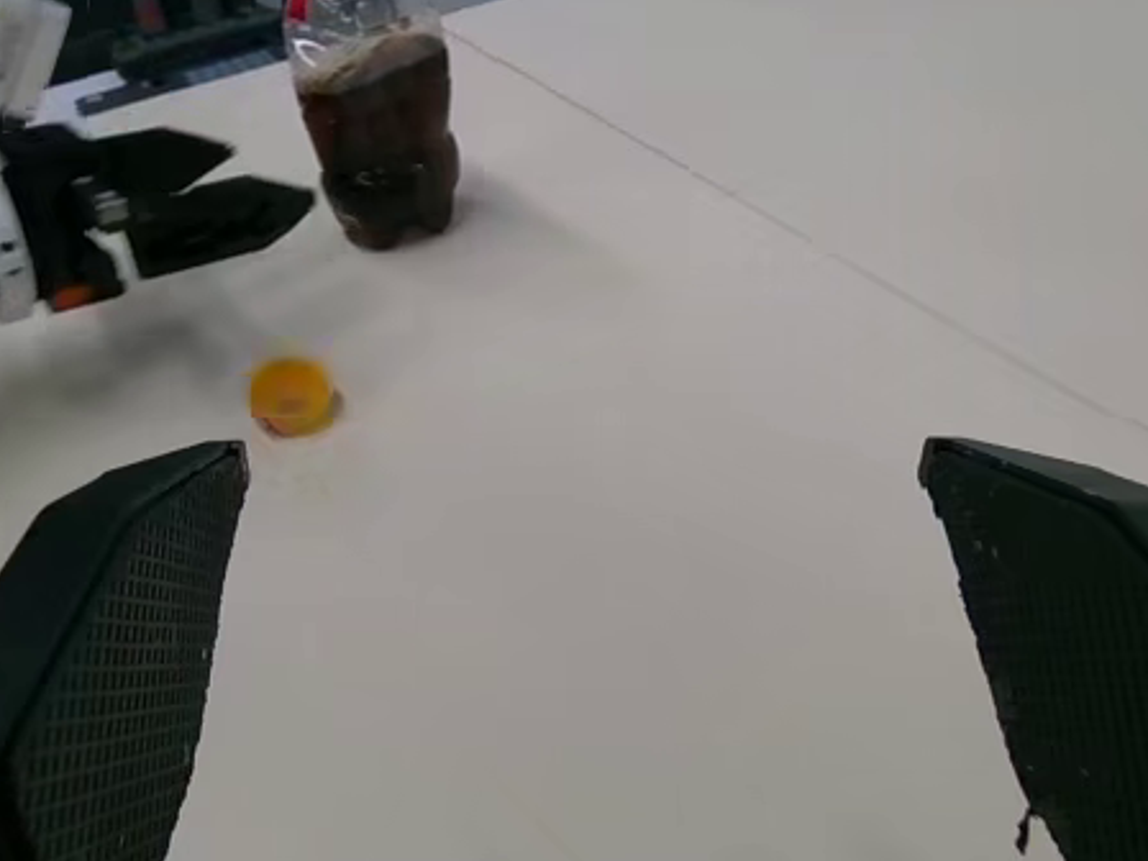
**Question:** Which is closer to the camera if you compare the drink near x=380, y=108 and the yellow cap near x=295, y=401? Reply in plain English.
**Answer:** Of the drink near x=380, y=108 and the yellow cap near x=295, y=401, the lower depth value goes to the yellow cap.

